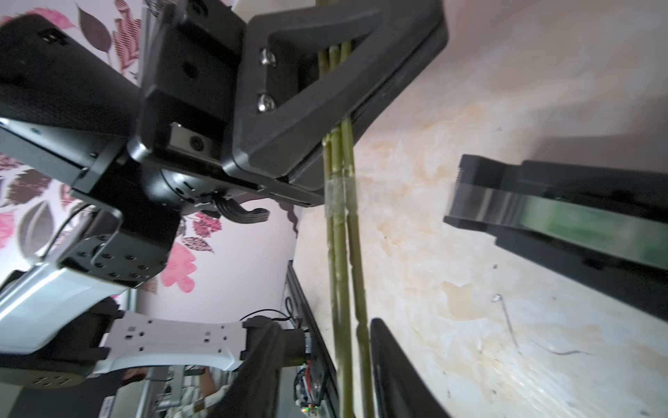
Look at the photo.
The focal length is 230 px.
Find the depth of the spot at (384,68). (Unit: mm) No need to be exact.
78 millimetres

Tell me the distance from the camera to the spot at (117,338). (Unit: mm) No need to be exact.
314 millimetres

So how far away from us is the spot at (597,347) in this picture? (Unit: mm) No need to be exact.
124 millimetres

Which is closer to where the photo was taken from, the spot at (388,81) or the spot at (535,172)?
the spot at (388,81)

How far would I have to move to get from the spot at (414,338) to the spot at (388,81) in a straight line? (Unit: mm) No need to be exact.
241 millimetres

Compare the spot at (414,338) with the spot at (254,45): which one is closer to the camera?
the spot at (254,45)

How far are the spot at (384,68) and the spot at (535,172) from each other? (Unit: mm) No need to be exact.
98 millimetres

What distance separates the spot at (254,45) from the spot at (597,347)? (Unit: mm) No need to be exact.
221 millimetres

